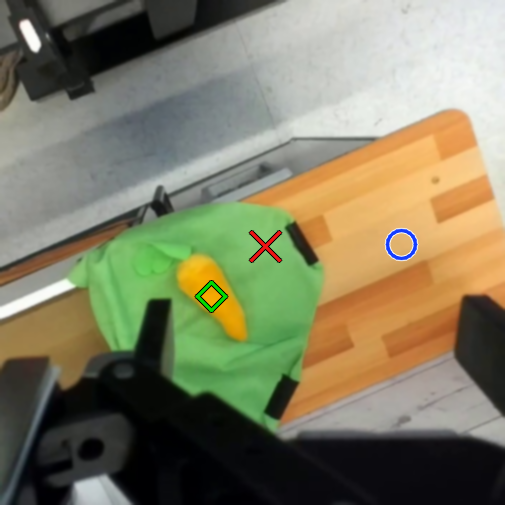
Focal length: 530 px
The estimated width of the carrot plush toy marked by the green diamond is 3.6 cm.
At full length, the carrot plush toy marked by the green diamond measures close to 9.4 cm.
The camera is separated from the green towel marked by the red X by 54.1 cm.
